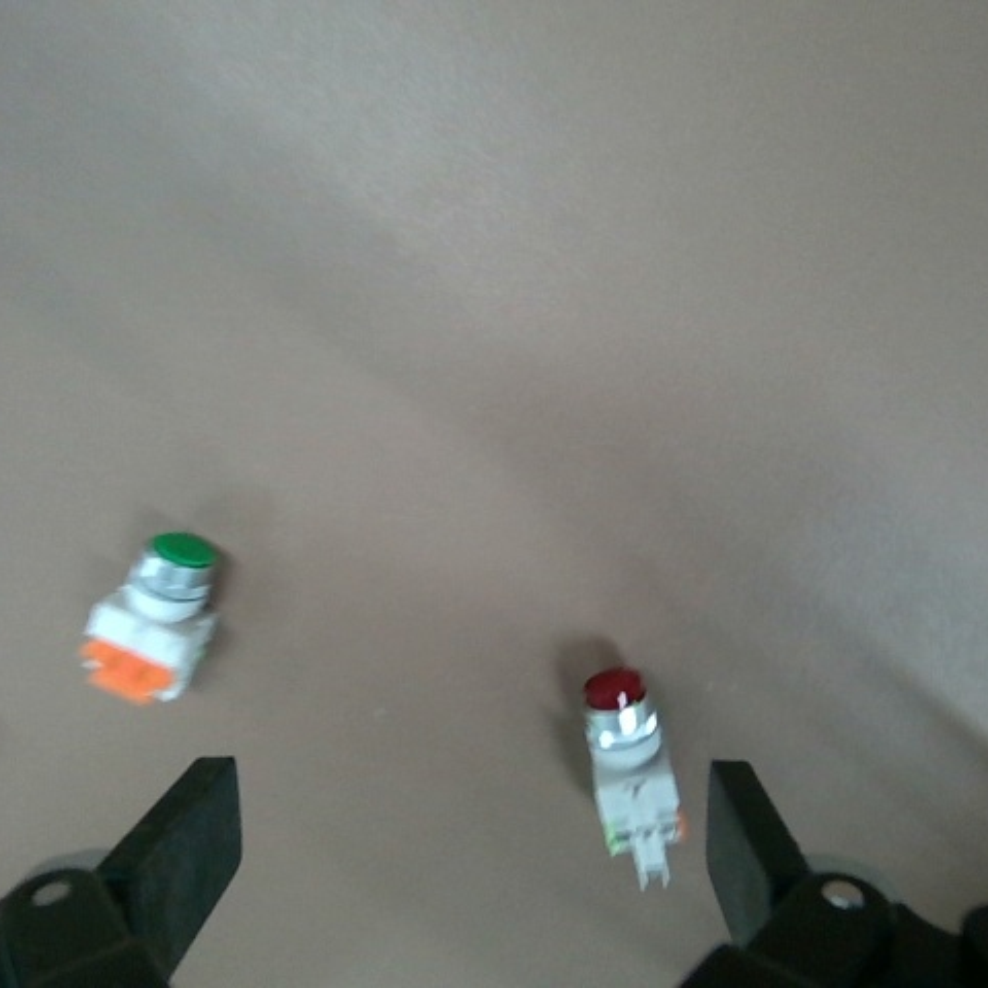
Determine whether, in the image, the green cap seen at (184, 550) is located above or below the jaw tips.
above
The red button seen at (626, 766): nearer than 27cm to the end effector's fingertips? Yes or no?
yes
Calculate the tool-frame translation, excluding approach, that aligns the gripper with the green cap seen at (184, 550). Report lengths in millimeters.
left: 122mm; up: 31mm
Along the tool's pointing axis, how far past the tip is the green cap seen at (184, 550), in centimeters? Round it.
15cm
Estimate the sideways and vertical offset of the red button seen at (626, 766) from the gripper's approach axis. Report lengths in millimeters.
right: 50mm; down: 53mm
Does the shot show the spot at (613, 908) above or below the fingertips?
below
